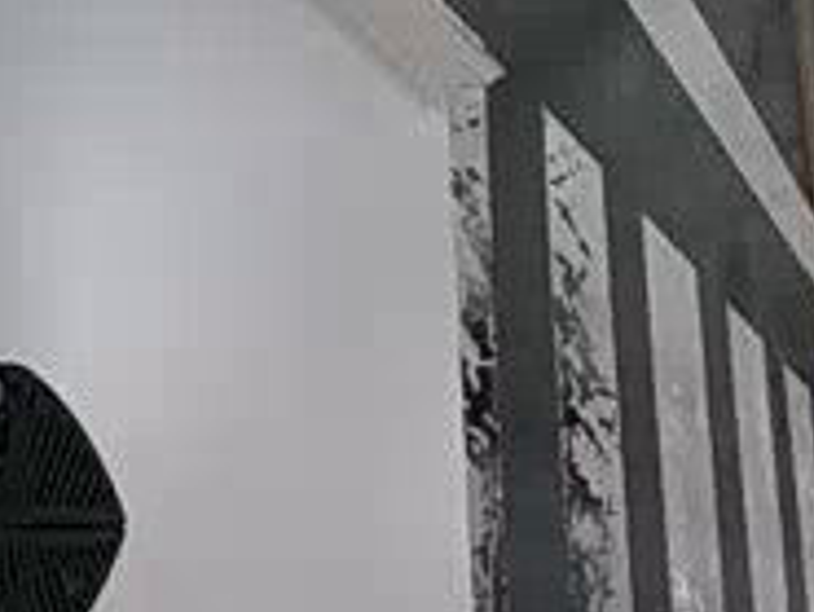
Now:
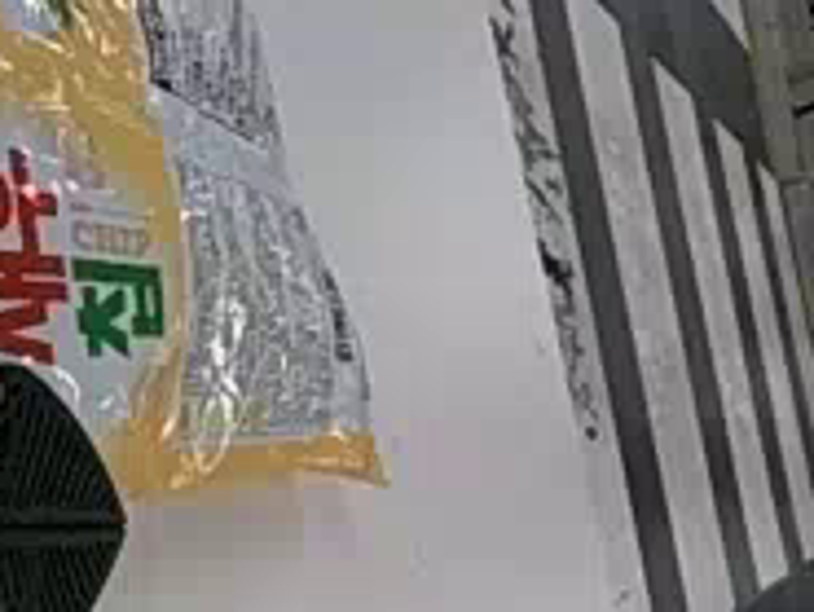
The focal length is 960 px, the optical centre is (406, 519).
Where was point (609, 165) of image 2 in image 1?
[668, 406]
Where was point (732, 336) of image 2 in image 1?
[777, 582]
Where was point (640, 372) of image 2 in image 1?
out of view
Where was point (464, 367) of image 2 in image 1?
out of view
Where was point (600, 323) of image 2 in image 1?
[636, 567]
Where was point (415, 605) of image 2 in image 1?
out of view
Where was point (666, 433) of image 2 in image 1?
out of view
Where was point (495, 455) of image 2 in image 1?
out of view
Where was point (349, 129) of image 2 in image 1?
out of view
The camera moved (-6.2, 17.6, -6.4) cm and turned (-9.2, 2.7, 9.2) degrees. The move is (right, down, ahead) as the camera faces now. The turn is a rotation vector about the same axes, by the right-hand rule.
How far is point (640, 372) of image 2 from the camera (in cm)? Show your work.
Match in image 1: out of view, so can't triangulate
Depth ≈ 308.5 cm
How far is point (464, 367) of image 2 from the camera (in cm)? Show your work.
Match in image 1: out of view, so can't triangulate
Depth ≈ 50.6 cm
